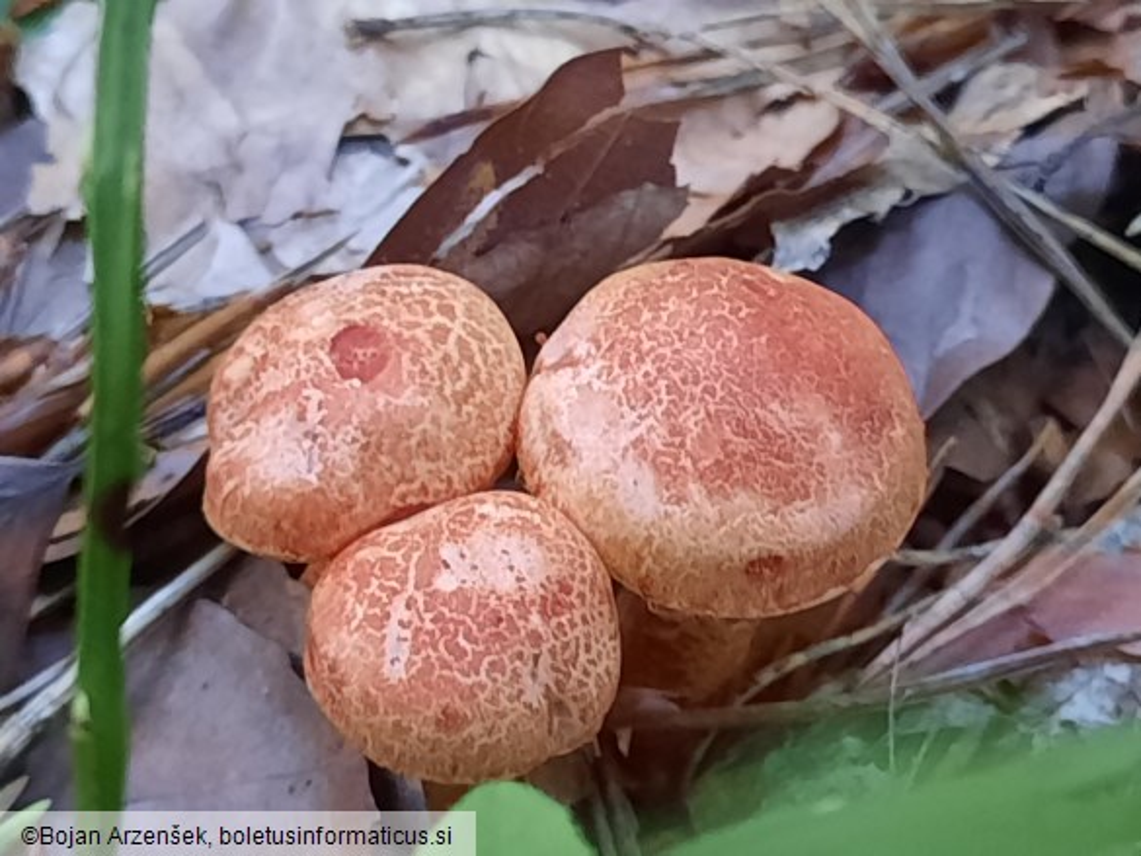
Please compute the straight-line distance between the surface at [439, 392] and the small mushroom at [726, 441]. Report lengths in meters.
I get 0.029 meters.
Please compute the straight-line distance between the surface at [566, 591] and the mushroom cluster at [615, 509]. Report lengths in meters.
I get 0.010 meters.
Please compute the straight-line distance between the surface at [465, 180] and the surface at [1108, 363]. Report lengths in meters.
I get 0.083 meters.
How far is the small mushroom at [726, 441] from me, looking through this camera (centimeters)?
I'd say 20.7 centimeters.
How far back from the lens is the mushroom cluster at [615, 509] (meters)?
Somewhere near 0.208 meters.
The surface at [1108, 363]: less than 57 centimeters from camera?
Yep.
